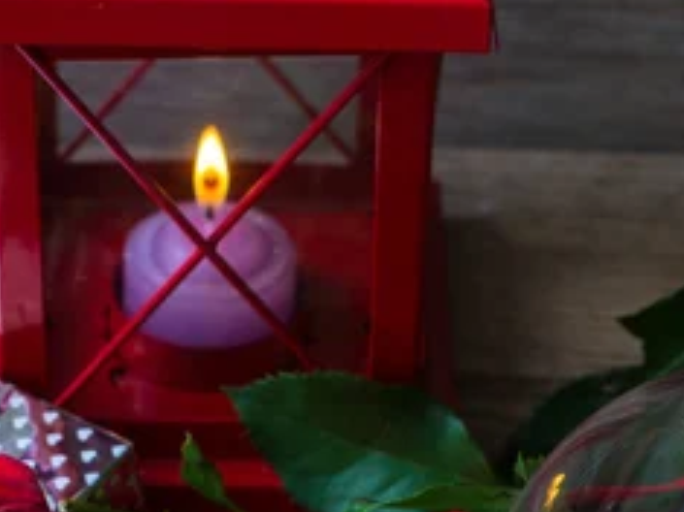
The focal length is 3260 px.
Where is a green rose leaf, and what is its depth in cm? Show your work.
Location: (362, 446)
Edges: (237, 408), (493, 484)
Apparent size = √((493 − 237)² + (484 − 408)²) = 267 px
Actual size ≈ 5.6 cm
Depth = focal length × actual size ÷ apparent size = 3260 × 5.6 ÷ 267 = 68.4 cm
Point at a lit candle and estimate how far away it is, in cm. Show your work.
Location: (208, 286)
Edges: (208, 347), (213, 129)
Apparent size = √((213 − 208)² + (347 − 129)²) = 218 px
Actual size ≈ 4.9 cm
Depth = focal length × actual size ÷ apparent size = 3260 × 4.9 ÷ 218 = 73.3 cm
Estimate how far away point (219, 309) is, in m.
0.726
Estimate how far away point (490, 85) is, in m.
0.842
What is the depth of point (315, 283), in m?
0.747
